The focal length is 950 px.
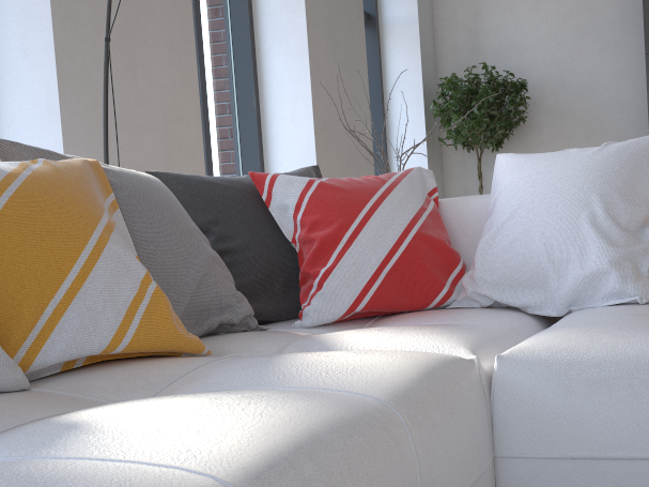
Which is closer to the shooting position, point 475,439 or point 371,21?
point 475,439

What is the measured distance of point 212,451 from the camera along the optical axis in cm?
91

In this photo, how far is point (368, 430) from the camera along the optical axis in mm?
1099

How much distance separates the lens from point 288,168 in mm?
5721

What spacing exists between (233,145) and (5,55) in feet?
7.17

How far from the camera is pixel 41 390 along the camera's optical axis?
1.42m

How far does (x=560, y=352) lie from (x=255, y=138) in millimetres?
4326

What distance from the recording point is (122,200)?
1.94 meters

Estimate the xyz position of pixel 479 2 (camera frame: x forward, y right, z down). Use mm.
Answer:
(8032, 1306, -2015)

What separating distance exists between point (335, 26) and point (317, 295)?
4123 mm

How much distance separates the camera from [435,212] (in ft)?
8.10

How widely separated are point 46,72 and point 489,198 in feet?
5.98

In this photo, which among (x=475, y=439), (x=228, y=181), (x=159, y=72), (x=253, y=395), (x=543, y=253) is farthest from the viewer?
(x=159, y=72)

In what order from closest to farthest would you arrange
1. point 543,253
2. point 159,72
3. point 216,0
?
point 543,253 < point 159,72 < point 216,0

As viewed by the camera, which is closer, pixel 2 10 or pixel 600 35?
pixel 2 10

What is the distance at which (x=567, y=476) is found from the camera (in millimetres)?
1530

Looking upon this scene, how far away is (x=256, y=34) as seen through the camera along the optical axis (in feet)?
19.0

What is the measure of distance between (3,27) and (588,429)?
2.86 meters

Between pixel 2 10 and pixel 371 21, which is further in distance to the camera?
pixel 371 21

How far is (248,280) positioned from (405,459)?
1220mm

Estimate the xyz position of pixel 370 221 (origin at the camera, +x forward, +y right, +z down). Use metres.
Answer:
(2.31, 0.11, -0.05)

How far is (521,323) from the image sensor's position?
2086 mm

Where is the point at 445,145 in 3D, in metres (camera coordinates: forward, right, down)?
(8.17, 1.04, -0.84)
